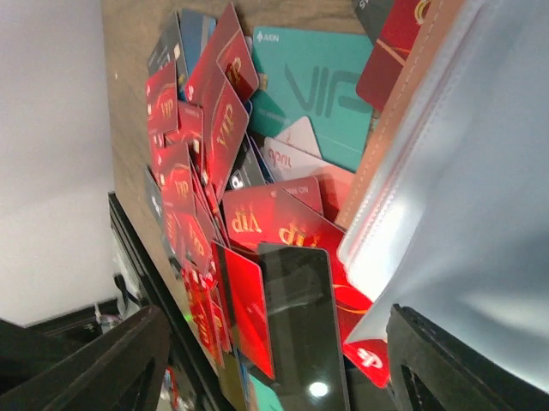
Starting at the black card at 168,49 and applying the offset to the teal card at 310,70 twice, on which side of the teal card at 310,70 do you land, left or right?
right

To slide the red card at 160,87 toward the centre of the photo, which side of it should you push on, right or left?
left

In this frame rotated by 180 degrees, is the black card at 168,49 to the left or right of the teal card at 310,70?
right

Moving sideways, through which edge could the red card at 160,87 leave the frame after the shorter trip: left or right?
left

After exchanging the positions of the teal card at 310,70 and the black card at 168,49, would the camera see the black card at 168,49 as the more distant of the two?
no

